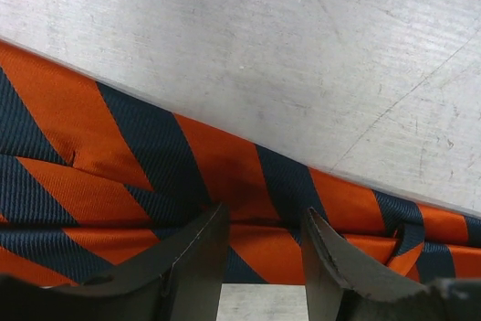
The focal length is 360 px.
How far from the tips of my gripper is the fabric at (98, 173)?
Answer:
6.5 cm
